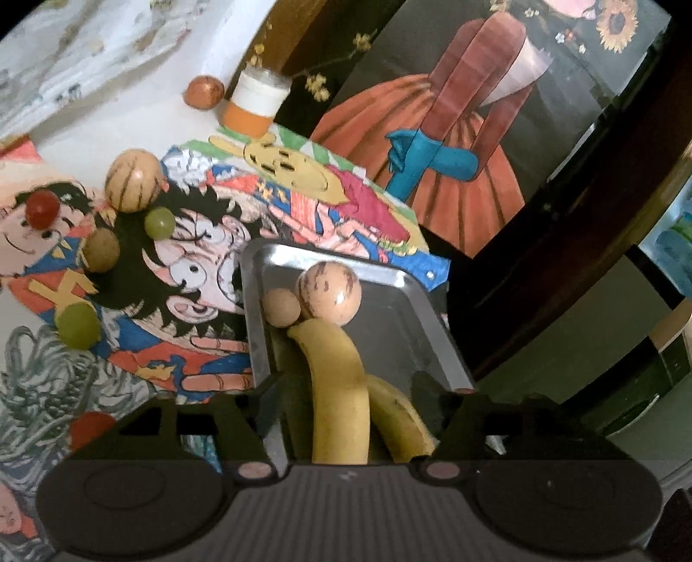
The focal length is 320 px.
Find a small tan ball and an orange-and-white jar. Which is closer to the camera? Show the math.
Small tan ball: pixel (281, 307), depth ≈ 22.1 cm
Orange-and-white jar: pixel (256, 103), depth ≈ 39.5 cm
Compare the depths: 22.1 < 39.5
Closer: small tan ball
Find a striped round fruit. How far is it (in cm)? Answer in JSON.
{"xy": [328, 293], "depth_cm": 22.3}
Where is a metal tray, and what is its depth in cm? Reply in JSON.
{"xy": [414, 329], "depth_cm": 31.7}
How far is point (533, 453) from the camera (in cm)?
5.7
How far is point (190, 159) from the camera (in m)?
0.30
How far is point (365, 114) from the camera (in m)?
0.69
